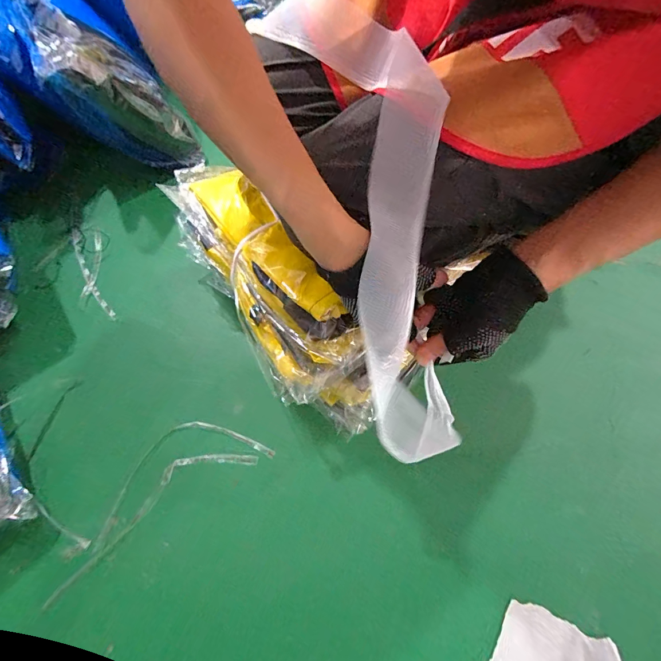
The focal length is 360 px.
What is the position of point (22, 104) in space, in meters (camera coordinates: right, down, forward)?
(-0.454, -0.333, 0.536)

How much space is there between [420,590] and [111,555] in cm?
34.3

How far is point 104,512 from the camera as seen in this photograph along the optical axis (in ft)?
1.41

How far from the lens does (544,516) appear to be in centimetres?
42.7

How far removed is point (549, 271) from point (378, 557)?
34.0 cm

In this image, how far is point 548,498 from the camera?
43.4 cm

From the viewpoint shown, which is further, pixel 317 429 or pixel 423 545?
pixel 317 429

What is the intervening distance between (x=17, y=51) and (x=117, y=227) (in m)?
0.25

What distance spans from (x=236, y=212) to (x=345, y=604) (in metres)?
0.44

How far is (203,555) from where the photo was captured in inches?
15.93

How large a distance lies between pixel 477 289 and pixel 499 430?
0.741 feet

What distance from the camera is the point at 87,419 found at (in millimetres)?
478

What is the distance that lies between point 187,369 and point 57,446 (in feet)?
0.60

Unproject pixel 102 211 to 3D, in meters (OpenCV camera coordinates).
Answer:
(-0.394, -0.205, 0.629)

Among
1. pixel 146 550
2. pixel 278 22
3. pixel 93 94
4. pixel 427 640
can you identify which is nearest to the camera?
pixel 278 22

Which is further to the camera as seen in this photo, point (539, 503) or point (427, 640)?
point (539, 503)

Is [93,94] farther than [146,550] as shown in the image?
Yes

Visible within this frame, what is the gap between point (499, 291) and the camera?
30.6cm

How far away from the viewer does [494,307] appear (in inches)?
12.13

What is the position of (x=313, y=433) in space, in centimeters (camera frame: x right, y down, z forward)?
(-2.1, 13.1, 46.2)

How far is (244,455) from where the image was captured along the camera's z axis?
0.45m

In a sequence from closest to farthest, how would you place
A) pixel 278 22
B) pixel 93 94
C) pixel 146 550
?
pixel 278 22
pixel 146 550
pixel 93 94

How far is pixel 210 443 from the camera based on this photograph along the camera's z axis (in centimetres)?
46.2
